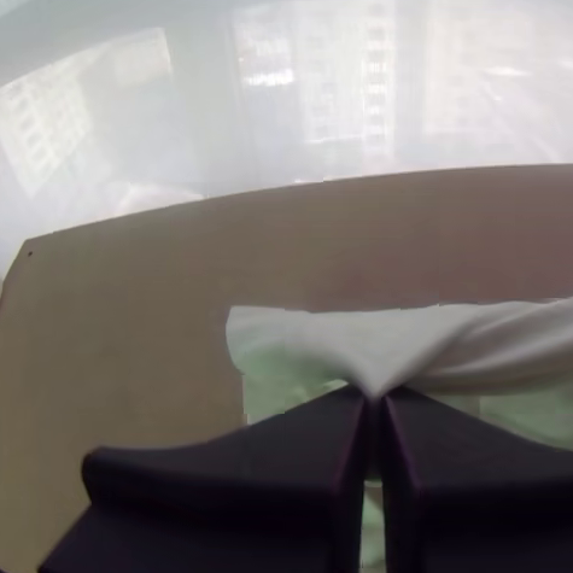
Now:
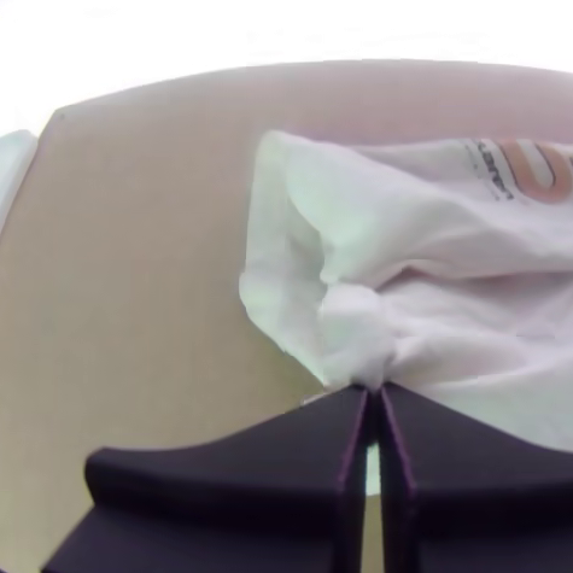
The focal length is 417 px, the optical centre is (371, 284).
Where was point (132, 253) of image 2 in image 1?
hidden
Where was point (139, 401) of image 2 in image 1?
out of view
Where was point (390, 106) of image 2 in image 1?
[433, 254]
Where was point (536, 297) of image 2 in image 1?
out of view
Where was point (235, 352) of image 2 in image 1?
out of view
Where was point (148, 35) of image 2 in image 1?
[138, 141]
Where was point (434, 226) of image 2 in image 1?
hidden
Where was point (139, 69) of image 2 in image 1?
[132, 180]
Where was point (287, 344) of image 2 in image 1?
out of view
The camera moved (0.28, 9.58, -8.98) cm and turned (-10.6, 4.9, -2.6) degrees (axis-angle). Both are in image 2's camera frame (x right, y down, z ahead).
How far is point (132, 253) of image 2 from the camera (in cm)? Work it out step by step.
Match in image 1: hidden, so can't triangulate
Depth by eye ≈ 26.3 cm
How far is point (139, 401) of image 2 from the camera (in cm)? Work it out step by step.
Match in image 1: out of view, so can't triangulate
Depth by eye ≈ 20.9 cm
